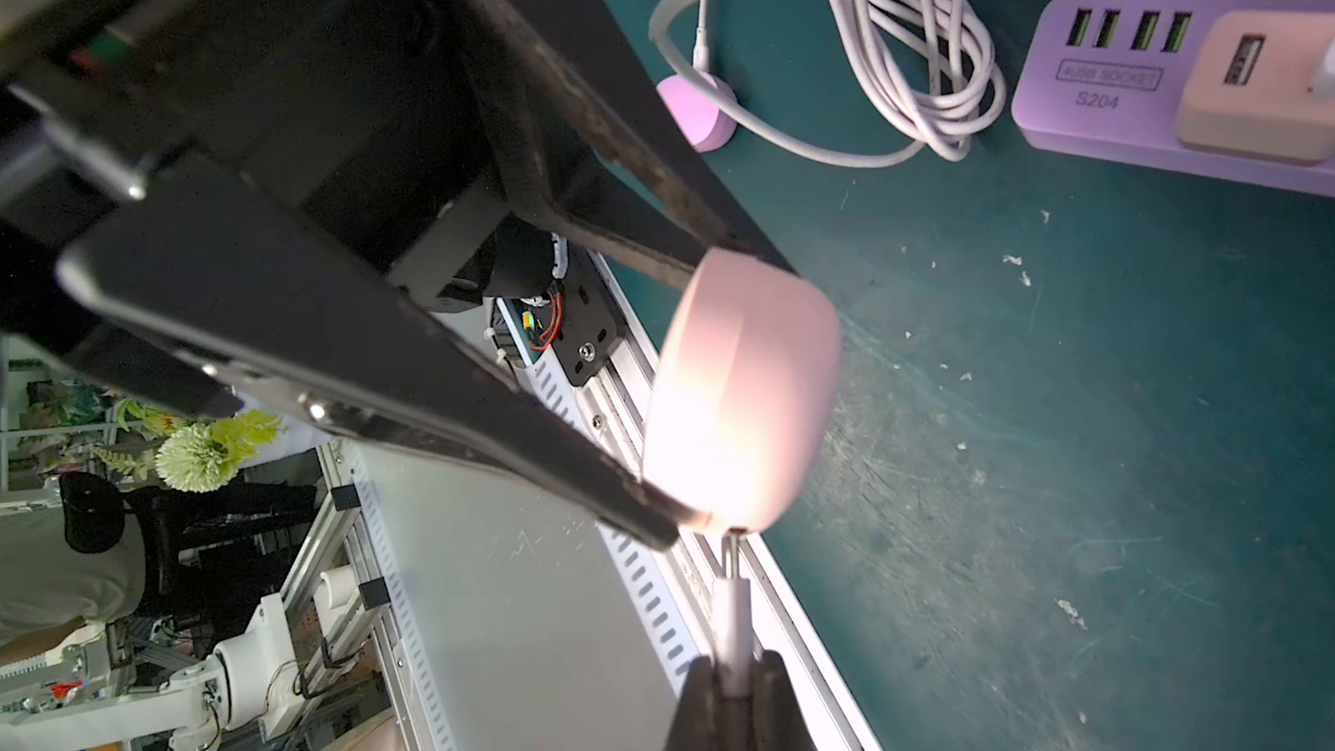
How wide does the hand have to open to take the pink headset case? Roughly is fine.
I'd estimate 3 centimeters.
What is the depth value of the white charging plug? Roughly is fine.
Looks like 9 centimeters.
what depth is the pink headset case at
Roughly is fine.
Looks like 8 centimeters.
